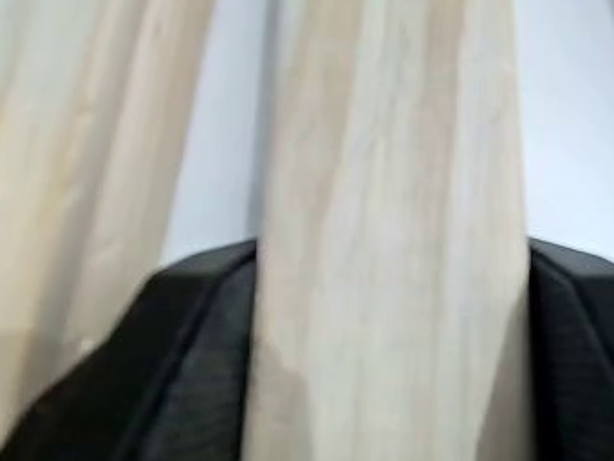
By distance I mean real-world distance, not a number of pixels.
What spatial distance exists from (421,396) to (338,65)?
2.31 inches

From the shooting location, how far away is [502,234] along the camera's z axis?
8.1 centimetres

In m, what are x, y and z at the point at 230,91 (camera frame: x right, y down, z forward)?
(-0.016, -0.031, 0.124)

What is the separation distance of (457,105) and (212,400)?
0.198ft

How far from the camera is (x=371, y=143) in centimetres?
9.1

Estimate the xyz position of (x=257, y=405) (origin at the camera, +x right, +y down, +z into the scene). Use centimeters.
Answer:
(-0.7, 2.5, 7.9)

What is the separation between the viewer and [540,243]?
85 mm

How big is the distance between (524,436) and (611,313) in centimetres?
2.2

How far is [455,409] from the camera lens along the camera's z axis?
74 mm

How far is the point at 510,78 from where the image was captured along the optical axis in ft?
0.30

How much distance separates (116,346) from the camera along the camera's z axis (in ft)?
0.22

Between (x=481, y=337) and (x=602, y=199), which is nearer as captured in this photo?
(x=481, y=337)

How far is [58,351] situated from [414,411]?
0.181 feet

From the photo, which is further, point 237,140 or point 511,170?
point 237,140

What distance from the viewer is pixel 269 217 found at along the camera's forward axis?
0.09m

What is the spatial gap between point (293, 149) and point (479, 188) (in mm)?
32

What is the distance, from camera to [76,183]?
3.77 inches

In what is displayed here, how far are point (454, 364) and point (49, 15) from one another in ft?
0.31

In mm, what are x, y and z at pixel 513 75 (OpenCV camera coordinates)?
(36, -27, 92)

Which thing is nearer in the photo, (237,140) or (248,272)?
(248,272)

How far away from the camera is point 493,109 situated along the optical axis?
3.53 inches
